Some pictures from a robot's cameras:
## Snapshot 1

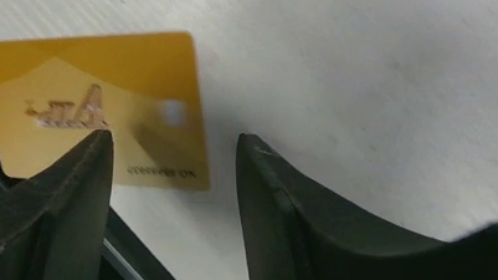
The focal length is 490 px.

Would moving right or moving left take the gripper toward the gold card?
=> left
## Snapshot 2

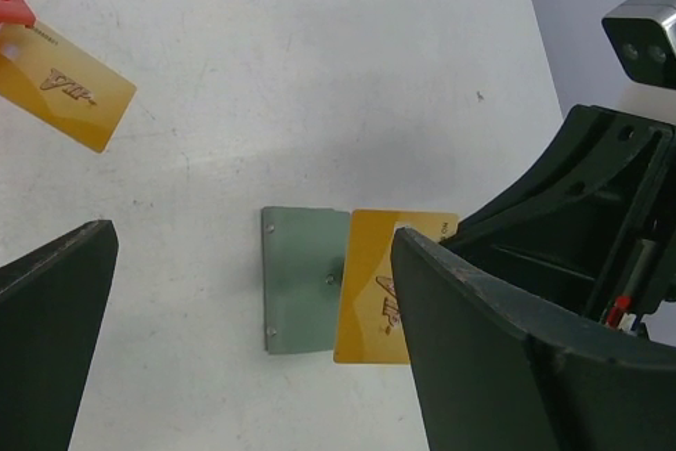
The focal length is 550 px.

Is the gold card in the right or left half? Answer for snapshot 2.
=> left
